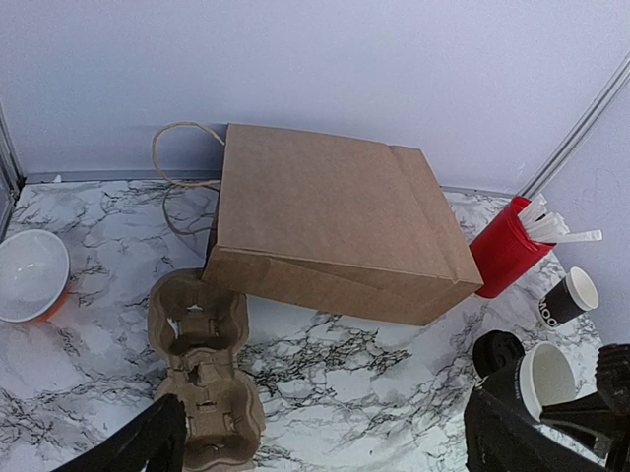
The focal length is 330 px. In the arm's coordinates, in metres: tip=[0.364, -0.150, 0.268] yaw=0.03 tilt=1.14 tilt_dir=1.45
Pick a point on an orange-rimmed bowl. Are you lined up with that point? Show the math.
Orange-rimmed bowl: at (33, 256)
Going straight down, the gripper lands at: (246, 449)
Offset right in the picture ≈ -0.286 m
Offset up in the picture ≈ 0.158 m
Picture right, in the arm's axes = (cos(yaw), sin(yaw)) = (cos(0.03), sin(0.03)) = (1.000, 0.030)
Picture up, in the arm's axes = (-sin(yaw), cos(yaw)) = (-0.030, 1.000)
Move = offset right * picture right + offset up * picture up = -0.286 * (1.000, 0.030) + 0.158 * (-0.030, 1.000) = (-0.291, 0.149) m
Target = tip + move = (0.364, -0.150) + (-0.291, 0.149) = (0.073, -0.001) m
Length of the move = sqrt((-0.291)^2 + 0.149^2) = 0.327 m
Lined up (within 0.02 m)? 0.327 >= 0.02, so no
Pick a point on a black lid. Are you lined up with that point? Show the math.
Black lid: at (497, 348)
Going straight down, the gripper lands at: (246, 449)
Offset right in the picture ≈ 0.344 m
Offset up in the picture ≈ 0.131 m
Picture right, in the arm's axes = (cos(yaw), sin(yaw)) = (cos(0.03), sin(0.03)) = (1.000, 0.030)
Picture up, in the arm's axes = (-sin(yaw), cos(yaw)) = (-0.030, 1.000)
Move = offset right * picture right + offset up * picture up = 0.344 * (1.000, 0.030) + 0.131 * (-0.030, 1.000) = (0.340, 0.141) m
Target = tip + move = (0.364, -0.150) + (0.340, 0.141) = (0.704, -0.009) m
Length of the move = sqrt(0.340^2 + 0.141^2) = 0.368 m
Lined up (within 0.02 m)? 0.368 >= 0.02, so no
